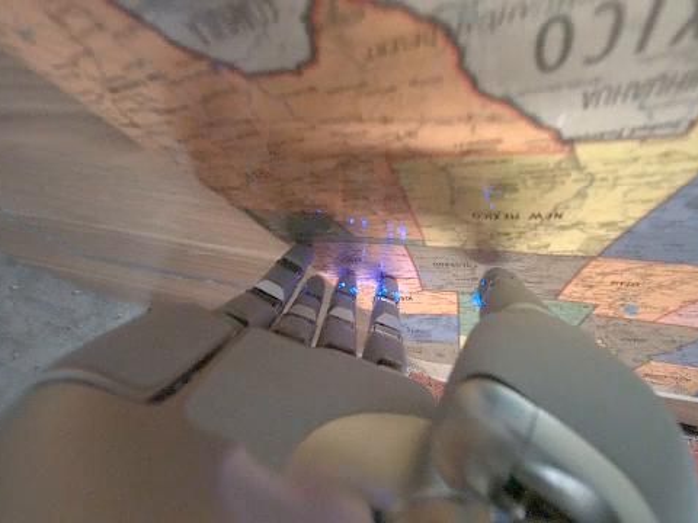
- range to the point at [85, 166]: 0.172 metres
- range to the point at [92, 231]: 0.275 metres
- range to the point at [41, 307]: 0.527 metres
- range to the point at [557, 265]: 0.118 metres
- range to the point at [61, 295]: 0.549 metres
